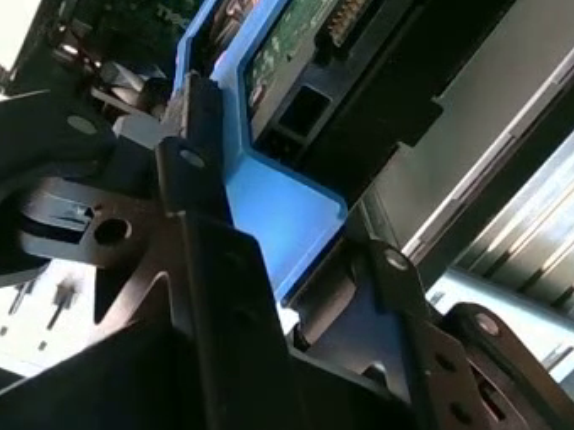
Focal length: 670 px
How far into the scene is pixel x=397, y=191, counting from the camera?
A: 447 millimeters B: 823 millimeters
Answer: A: 447 millimeters
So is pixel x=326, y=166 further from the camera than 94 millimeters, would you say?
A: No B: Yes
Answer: B: Yes
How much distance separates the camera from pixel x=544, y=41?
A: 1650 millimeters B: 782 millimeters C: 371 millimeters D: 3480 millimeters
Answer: C: 371 millimeters
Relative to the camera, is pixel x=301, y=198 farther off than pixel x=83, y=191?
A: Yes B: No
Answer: A: Yes
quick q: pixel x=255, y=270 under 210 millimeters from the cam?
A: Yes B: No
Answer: A: Yes
